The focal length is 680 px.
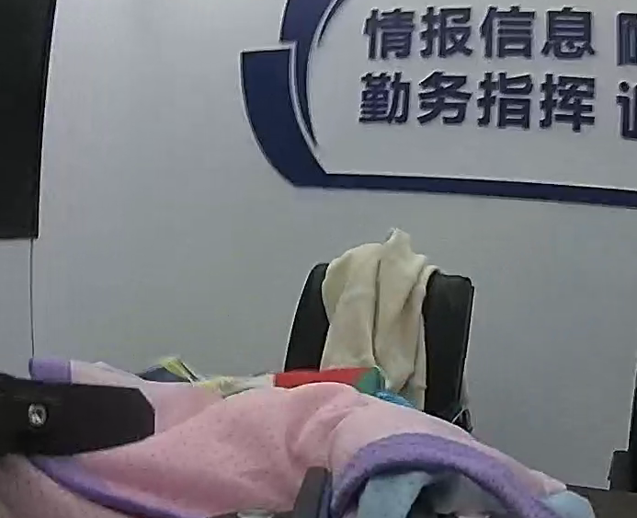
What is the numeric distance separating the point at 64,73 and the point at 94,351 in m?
1.16

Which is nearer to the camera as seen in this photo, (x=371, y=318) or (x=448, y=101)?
(x=371, y=318)

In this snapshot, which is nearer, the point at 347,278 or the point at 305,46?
the point at 347,278

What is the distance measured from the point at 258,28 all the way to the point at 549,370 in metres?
1.79

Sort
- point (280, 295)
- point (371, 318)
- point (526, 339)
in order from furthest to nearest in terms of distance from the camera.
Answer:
point (280, 295) > point (526, 339) > point (371, 318)

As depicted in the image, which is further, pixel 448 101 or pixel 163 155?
pixel 163 155

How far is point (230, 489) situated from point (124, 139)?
9.734ft

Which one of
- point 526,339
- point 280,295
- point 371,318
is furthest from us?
point 280,295

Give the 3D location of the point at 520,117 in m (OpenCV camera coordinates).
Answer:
(0.718, -0.519, 2.361)

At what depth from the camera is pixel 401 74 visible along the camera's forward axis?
2.54 m

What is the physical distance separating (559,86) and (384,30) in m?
0.70

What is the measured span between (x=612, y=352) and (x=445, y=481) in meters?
2.38

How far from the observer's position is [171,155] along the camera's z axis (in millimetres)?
2947

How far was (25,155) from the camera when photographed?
96.75 inches

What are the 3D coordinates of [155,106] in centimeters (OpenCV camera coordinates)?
(-73.1, -68.9, 297.5)

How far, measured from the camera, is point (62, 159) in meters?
2.64

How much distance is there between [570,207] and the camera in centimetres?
230.4

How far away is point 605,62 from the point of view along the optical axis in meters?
2.22

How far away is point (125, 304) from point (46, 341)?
0.45 m

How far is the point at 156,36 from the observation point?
9.740ft

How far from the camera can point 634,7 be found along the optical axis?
2.16 metres

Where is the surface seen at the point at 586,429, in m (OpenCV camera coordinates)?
(0.967, 0.605, 2.287)

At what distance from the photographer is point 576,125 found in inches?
89.78
